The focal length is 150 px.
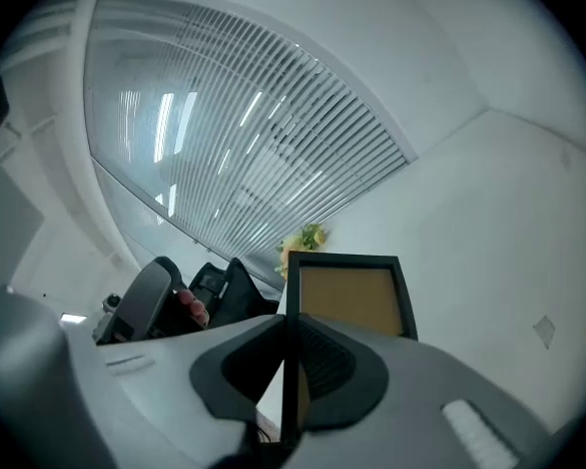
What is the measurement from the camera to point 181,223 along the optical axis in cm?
87.8

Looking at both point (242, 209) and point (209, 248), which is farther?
point (209, 248)

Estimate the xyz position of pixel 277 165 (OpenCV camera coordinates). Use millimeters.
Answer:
(-53, -243, 510)

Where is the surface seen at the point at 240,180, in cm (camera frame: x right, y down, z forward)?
(-21.2, -22.0, 58.4)

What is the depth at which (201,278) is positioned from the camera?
2.289 ft

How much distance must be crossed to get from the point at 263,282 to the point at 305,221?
0.686 metres

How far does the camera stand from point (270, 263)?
0.967m

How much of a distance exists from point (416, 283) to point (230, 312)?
2.764 feet

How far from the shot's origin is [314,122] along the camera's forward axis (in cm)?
38.9

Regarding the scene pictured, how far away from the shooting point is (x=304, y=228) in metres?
0.541

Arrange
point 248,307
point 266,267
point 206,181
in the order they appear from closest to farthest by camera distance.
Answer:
point 206,181, point 248,307, point 266,267

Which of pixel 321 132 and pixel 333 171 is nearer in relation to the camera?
pixel 321 132

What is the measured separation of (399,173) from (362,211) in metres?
0.162

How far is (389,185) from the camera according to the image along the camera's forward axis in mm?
390

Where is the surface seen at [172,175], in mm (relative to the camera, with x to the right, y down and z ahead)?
(-604, -299, 619)

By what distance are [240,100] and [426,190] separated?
568mm

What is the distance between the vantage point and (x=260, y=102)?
0.371 m

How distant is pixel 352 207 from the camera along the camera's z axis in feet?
1.605

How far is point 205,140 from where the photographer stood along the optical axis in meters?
0.478

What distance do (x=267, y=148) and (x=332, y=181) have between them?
24.8cm

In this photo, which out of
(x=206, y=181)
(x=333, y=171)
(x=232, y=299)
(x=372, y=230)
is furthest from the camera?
(x=232, y=299)

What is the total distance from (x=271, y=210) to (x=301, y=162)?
0.253 meters

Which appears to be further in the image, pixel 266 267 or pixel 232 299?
pixel 266 267
